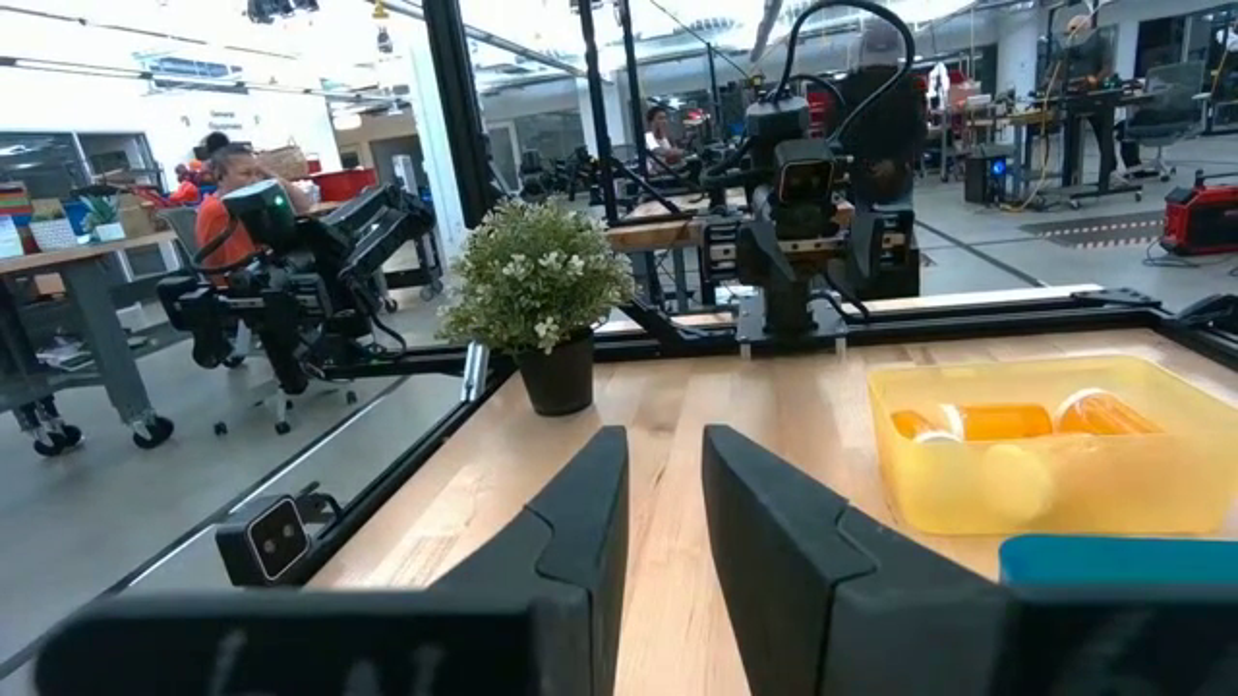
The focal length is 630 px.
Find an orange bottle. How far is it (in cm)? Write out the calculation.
Location: (991, 422)
Edges: (948, 422), (1051, 422)
Span in the image = 1051 − 948 = 103 px
Physical span ≈ 7.5 cm
Depth = focal length × physical span / span in the image = 630 × 7.5 / 103 = 45.9 cm
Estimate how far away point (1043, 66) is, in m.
5.386
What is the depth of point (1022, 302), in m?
0.769
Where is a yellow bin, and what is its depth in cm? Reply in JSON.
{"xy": [1080, 484], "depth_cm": 35.9}
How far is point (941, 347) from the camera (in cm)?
70.4
